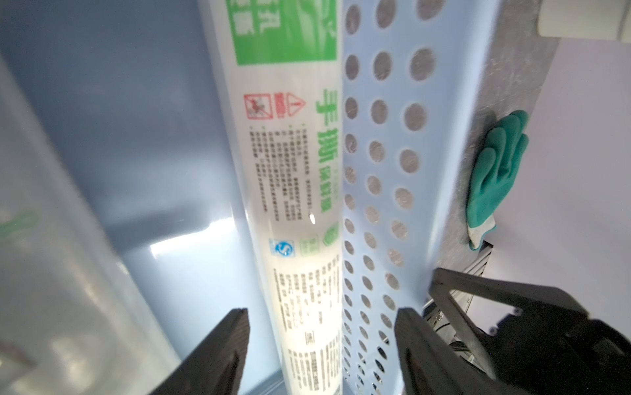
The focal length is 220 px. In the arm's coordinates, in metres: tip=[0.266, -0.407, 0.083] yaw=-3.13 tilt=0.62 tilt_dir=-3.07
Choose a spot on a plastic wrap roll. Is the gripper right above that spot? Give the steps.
Plastic wrap roll: pixel (274, 43)
Going straight down, the gripper lands at: (303, 300)
Offset right in the picture ≈ -0.005 m
Offset up in the picture ≈ 0.096 m
Picture right, in the arm's axes = (cos(yaw), sin(yaw)) = (cos(-3.13), sin(-3.13)) = (-1.000, -0.012)
Picture up, in the arm's axes = (-sin(yaw), cos(yaw)) = (0.012, -1.000)
Move = offset right * picture right + offset up * picture up = -0.005 * (-1.000, -0.012) + 0.096 * (0.012, -1.000) = (0.006, -0.096) m
Goal = tip + move = (0.266, -0.407) + (0.006, -0.096) = (0.272, -0.503) m
Length of the move = sqrt(0.006^2 + (-0.096)^2) = 0.096 m
Lined up (within 0.02 m)? 0.096 >= 0.02, so no
